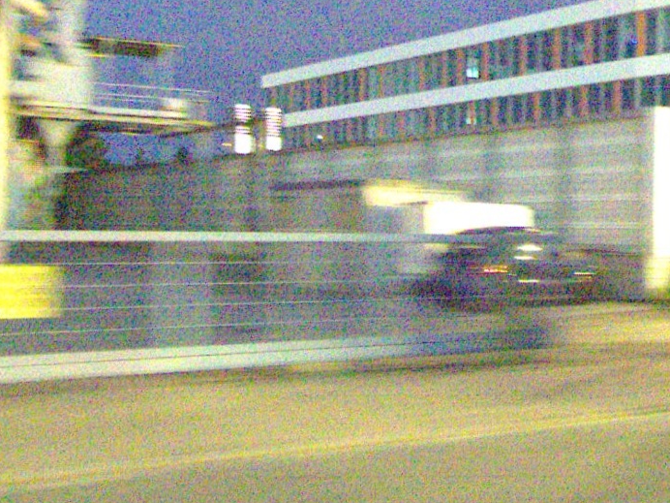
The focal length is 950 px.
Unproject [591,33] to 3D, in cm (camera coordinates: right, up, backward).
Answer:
(1654, 1349, -5957)

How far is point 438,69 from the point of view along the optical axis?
2856 inches

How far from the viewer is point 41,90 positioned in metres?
32.2

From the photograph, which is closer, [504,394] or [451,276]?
[504,394]

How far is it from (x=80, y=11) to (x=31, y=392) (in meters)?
27.9

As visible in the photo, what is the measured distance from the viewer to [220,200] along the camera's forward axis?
36349 mm

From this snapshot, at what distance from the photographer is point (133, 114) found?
3486 cm

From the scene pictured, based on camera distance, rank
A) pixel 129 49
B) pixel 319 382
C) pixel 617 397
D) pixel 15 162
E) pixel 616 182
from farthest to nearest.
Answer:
pixel 129 49 → pixel 15 162 → pixel 616 182 → pixel 319 382 → pixel 617 397

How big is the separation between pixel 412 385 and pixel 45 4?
30951mm

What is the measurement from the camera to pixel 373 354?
10383 mm

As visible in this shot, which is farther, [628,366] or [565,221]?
[565,221]

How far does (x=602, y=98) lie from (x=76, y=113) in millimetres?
41315

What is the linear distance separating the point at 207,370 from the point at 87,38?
27736 millimetres

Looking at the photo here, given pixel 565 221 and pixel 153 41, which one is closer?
pixel 565 221

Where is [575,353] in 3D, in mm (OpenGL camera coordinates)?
(3008, -1225, -11659)

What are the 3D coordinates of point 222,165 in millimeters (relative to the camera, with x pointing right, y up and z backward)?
(-4065, 3084, -36298)

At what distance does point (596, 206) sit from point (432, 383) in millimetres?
12781

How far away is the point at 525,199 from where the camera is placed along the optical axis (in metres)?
23.0

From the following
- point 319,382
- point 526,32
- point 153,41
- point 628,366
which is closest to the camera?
point 319,382

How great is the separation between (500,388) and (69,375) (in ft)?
13.2

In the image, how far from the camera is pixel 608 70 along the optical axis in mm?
58173

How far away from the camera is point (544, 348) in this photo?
12.0 metres

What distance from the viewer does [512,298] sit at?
35.0 ft
